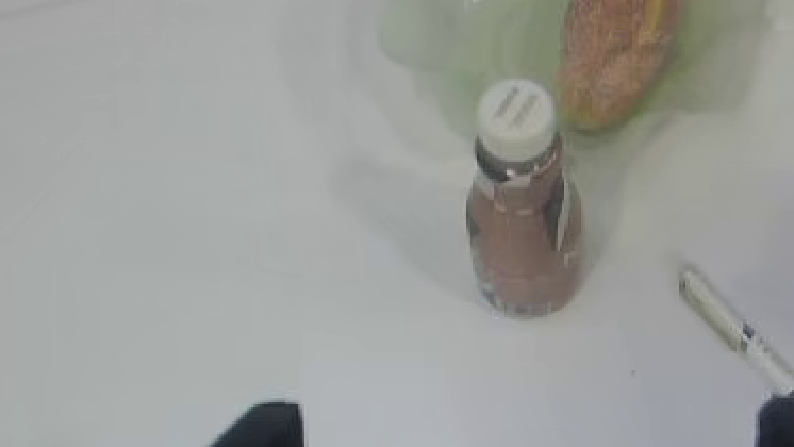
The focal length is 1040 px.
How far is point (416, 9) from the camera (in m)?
0.609
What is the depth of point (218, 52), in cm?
65.6
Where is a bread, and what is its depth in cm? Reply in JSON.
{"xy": [622, 15], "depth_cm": 57.2}
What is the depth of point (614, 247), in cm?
57.4
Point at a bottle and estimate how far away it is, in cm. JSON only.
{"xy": [522, 201], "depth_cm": 45.5}
